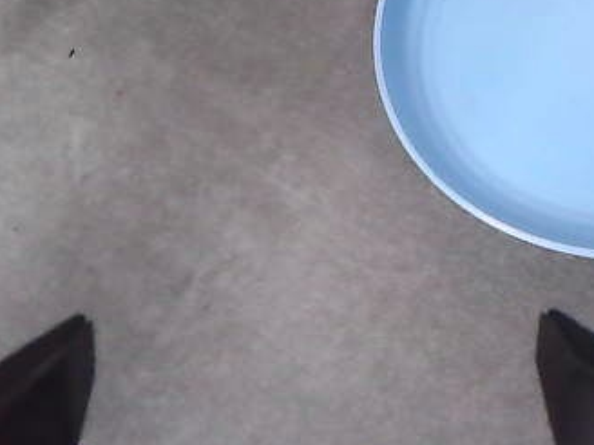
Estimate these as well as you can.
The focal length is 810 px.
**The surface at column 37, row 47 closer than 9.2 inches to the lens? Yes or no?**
No.

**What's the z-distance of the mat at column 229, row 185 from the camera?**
About 15.2 inches.

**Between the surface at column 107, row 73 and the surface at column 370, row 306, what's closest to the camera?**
The surface at column 370, row 306.

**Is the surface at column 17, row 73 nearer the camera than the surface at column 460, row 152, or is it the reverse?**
The surface at column 460, row 152.

